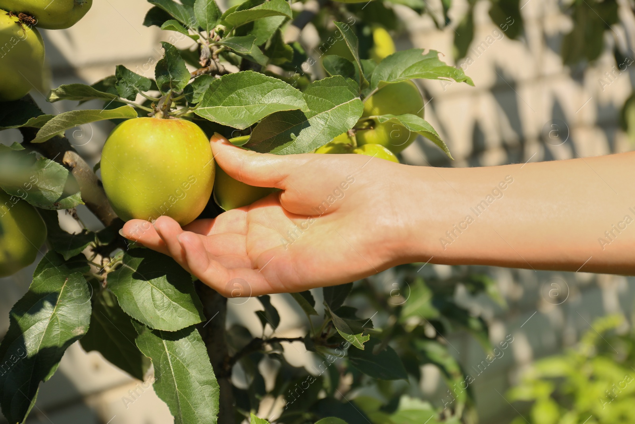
The estimated depth of the small green apple at (157, 169) from the camera is 0.374 m.
The camera is separated from the green leaf at (312, 122) by 0.399 m.
The width across the small green apple at (157, 169) works out to 0.067 m.
